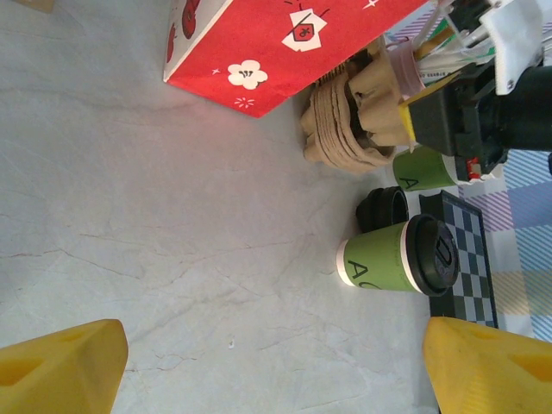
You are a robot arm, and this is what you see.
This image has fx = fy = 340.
What's the z-distance of the point at (x=167, y=276) from the camera in centimeters? Just the number. 28.2
How much distance separates the camera from the point at (x=366, y=204) in centimeters? Just the number. 45.8
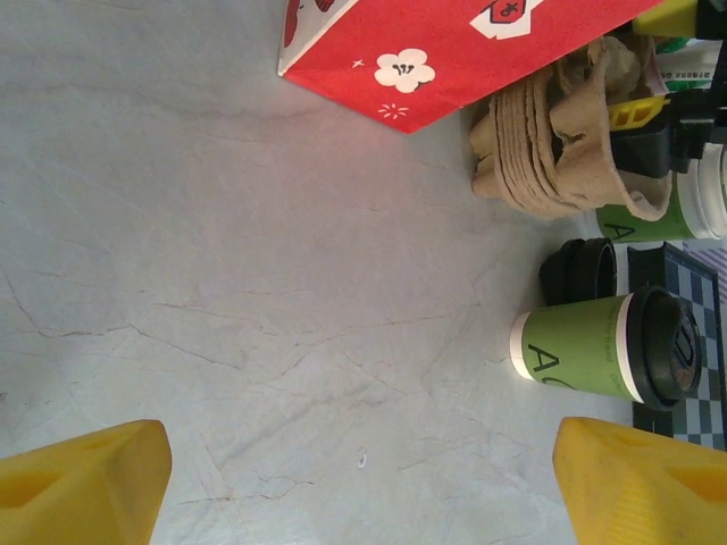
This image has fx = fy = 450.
What's the z-distance of the point at (x=691, y=527) from the camera in centimeters? Just the number. 5.7
How much distance separates the camera from the point at (x=641, y=122) in centimeters? Just the number. 26.2
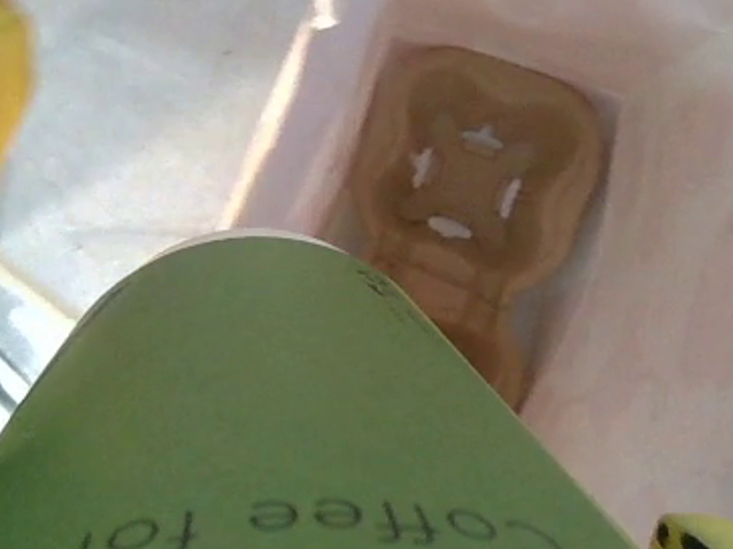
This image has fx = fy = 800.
What's the z-distance of the point at (x=412, y=223) from the camera in centimeters? Just the number. 39.9
How much distance separates the camera from the point at (x=463, y=315) in centimeters? Just the number. 38.0
